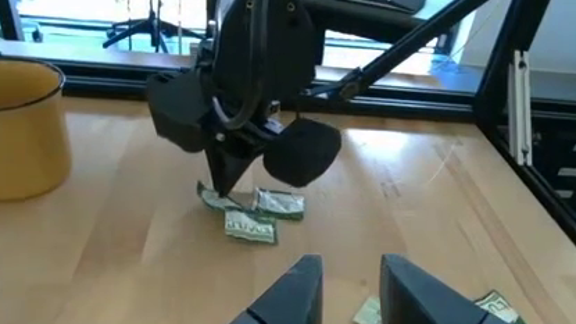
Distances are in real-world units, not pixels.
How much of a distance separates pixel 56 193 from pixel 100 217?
5.7 centimetres

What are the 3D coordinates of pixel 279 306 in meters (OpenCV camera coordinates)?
(-0.001, 0.025, 0.075)

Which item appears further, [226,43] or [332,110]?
[332,110]

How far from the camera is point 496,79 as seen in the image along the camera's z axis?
24.56 inches

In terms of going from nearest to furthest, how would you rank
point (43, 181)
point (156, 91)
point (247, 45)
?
1. point (247, 45)
2. point (156, 91)
3. point (43, 181)

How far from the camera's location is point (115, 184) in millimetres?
449

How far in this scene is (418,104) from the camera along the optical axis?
2.168ft

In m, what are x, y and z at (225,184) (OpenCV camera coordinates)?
(-0.057, 0.021, 0.417)

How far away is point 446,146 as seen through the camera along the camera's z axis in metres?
0.598

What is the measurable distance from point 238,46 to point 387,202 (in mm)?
249

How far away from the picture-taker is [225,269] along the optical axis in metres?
0.369

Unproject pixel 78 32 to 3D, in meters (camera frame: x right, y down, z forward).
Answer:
(-1.381, -0.846, 3.046)

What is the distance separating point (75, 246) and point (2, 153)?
0.101 metres

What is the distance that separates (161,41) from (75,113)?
101.67 inches

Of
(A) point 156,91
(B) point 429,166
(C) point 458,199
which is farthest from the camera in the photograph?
(B) point 429,166

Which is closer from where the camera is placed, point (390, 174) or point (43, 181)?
point (43, 181)

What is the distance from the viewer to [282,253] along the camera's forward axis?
39.3cm

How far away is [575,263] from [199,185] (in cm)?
37.9

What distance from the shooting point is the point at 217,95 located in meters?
0.337

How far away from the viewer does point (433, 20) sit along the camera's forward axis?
579 mm

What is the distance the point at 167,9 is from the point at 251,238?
114.82 inches

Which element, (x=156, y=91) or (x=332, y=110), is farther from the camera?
(x=332, y=110)

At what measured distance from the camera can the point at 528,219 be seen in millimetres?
478
